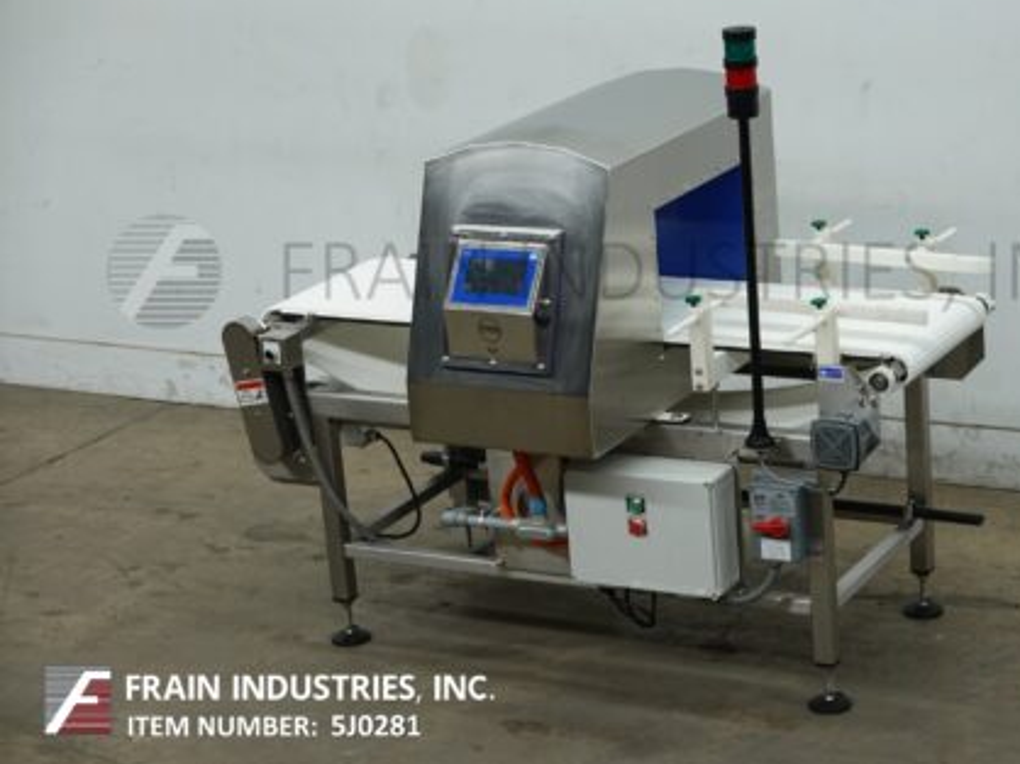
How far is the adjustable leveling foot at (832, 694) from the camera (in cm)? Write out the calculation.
Endpoints: (830, 666), (829, 715)
Real size ≈ 11.4 cm
Size in pixels = √((830 − 829)² + (715 − 666)²) = 49 px
Focal length ≈ 2640 px
Depth = focal length × real size / size in pixels = 2640 × 11.4 / 49 = 614.2 cm
